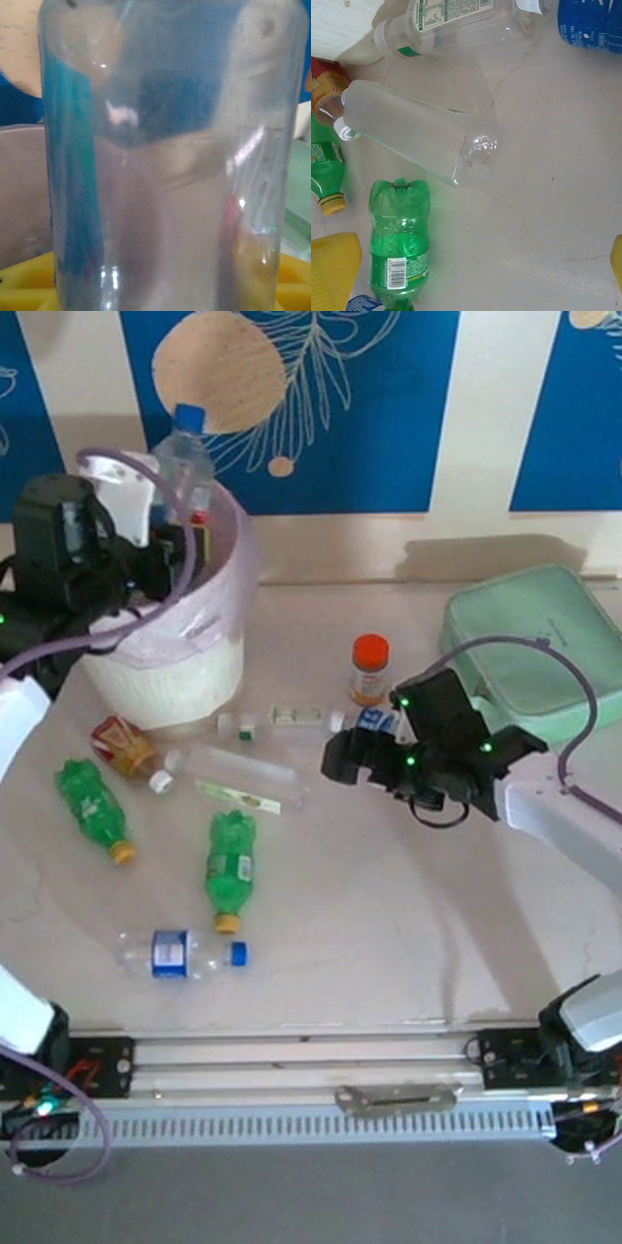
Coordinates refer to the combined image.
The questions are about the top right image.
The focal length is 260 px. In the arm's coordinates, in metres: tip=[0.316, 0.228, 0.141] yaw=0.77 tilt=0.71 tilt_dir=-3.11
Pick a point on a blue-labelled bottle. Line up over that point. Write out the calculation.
Blue-labelled bottle: at (610, 22)
Spot straight below the gripper: (572, 197)
Error right in the picture ~ 0.032 m
Error up in the picture ~ 0.105 m
Picture right, in the arm's axes = (cos(yaw), sin(yaw)) = (cos(0.77), sin(0.77)) = (0.718, 0.696)
Picture up, in the arm's axes = (-sin(yaw), cos(yaw)) = (-0.696, 0.718)
Move = error right * picture right + error up * picture up = 0.032 * (0.718, 0.696) + 0.105 * (-0.696, 0.718) = (-0.050, 0.098) m
New position = tip + move = (0.316, 0.228) + (-0.050, 0.098) = (0.266, 0.326) m
Distance to move = sqrt((-0.050)**2 + 0.098**2) = 0.110 m
Lined up to begin with (within 0.02 m)? 0.110 >= 0.02, so no
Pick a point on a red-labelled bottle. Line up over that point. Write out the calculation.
Red-labelled bottle: at (318, 81)
Spot straight below the gripper: (572, 197)
Error right in the picture ~ -0.295 m
Error up in the picture ~ 0.121 m
Picture right, in the arm's axes = (cos(yaw), sin(yaw)) = (cos(0.77), sin(0.77)) = (0.718, 0.696)
Picture up, in the arm's axes = (-sin(yaw), cos(yaw)) = (-0.696, 0.718)
Move = error right * picture right + error up * picture up = -0.295 * (0.718, 0.696) + 0.121 * (-0.696, 0.718) = (-0.296, -0.118) m
New position = tip + move = (0.316, 0.228) + (-0.296, -0.118) = (0.020, 0.110) m
Distance to move = sqrt((-0.296)**2 + (-0.118)**2) = 0.319 m
Lined up to begin with (within 0.02 m)? 0.319 >= 0.02, so no
